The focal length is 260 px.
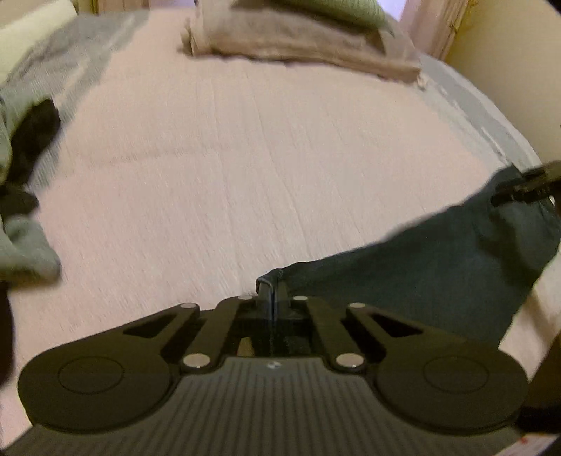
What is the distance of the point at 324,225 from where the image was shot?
0.851 feet

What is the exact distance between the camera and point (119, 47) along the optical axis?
0.47 meters

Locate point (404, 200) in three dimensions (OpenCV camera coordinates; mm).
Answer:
(155, -46, 304)

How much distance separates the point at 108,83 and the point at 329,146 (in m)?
0.45

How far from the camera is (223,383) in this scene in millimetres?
56

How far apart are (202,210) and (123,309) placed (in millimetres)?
119

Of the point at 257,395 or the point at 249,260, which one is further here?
the point at 249,260

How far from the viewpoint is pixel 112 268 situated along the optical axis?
0.19 m

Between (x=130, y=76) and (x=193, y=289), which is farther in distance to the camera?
(x=130, y=76)

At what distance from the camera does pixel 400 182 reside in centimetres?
32.2

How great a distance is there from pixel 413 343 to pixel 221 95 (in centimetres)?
42.4

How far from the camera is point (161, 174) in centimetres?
26.3

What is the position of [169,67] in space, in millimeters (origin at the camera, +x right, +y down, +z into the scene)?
(-233, -347, 419)

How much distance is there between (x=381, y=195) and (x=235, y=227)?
0.588ft

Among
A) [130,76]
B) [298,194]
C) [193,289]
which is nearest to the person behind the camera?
[193,289]

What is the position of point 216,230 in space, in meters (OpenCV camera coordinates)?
(-0.060, -0.005, 0.234)

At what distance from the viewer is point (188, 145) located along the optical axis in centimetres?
29.6

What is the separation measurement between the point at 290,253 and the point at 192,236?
90 millimetres

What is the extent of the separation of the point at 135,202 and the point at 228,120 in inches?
6.98

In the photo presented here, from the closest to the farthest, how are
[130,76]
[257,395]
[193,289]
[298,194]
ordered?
1. [257,395]
2. [193,289]
3. [298,194]
4. [130,76]

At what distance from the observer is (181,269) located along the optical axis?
0.21 m

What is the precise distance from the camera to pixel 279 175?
0.29 m
